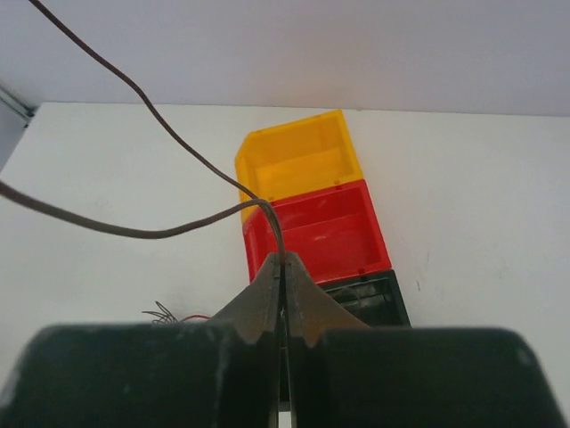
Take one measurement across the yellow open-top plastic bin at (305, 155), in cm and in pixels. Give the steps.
Real size ~ 17.7 cm
Opposite edges: (237, 173), (351, 144)
Size in pixels = sqrt((351 - 237)**2 + (173 - 144)**2) = 118 px
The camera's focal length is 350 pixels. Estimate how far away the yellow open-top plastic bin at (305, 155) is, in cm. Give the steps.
Distance from the camera = focal length * real size / size in pixels = 350 * 17.7 / 118 = 52.5 cm
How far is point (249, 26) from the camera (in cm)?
47.7
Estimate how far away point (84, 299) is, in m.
0.534
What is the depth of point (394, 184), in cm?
51.7
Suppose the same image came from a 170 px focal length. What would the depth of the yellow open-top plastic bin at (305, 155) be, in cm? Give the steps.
Distance from the camera = focal length * real size / size in pixels = 170 * 17.7 / 118 = 25.5 cm
